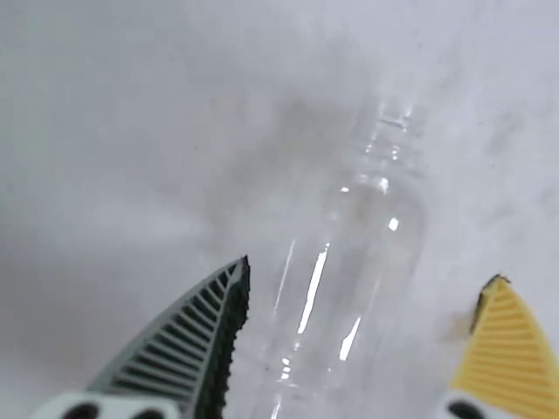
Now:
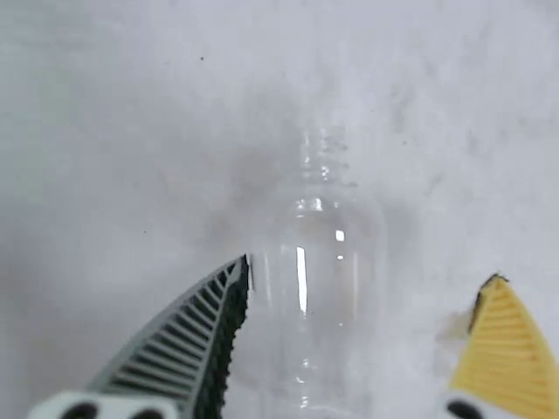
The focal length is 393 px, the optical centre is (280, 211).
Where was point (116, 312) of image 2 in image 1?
[126, 214]
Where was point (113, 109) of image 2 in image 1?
out of view
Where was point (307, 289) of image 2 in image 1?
[336, 266]
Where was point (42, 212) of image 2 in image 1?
[88, 73]
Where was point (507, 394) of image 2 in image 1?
on the gripper
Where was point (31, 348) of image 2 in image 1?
[4, 217]
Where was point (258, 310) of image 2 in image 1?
[279, 269]
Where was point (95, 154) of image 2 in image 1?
[181, 38]
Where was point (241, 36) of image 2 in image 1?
out of view
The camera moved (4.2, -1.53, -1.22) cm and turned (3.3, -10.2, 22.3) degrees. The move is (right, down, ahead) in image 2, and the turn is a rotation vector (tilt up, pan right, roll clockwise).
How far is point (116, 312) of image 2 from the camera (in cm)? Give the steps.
In image 1: (126, 214)
Lens distortion: small
Corrected for the turn = (126, 214) rotated by (-3.3, 10.2, -22.3) degrees = (216, 278)
Disparity in x = 216 - 116 = 100 px
Pixels from centre = 216 - 280 = -64 px
Depth = (focal length * move right - pixels from centre * move ahead) / disparity = (393 * 4.2 - (-64) * (-1.22)) / 100 = (1650.6 - 78.08) / 100 = 1572.52 / 100 = 15.7 cm
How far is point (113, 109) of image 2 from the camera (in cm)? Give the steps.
In image 1: out of view, so can't triangulate
Depth: about 14.2 cm
